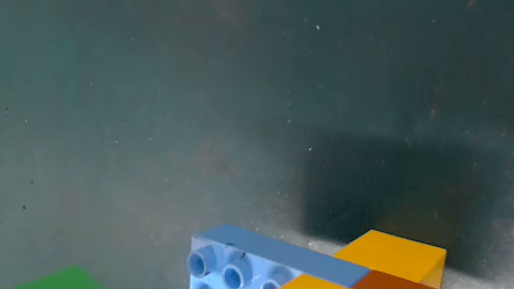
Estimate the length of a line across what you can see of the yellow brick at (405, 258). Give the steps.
True span ≈ 3.3 cm
Edges: (351, 243), (443, 269)
Span in the image = √((443 − 351)² + (269 − 243)²) = 96 px
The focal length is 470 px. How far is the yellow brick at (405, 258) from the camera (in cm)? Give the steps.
Distance = focal length × true span ÷ span in the image = 470 × 3.3 ÷ 96 = 16.2 cm
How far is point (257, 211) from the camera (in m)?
0.222
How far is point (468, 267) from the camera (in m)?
0.178
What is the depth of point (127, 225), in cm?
26.7
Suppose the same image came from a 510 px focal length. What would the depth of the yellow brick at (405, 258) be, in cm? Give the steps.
Distance = focal length × true span ÷ span in the image = 510 × 3.3 ÷ 96 = 17.5 cm
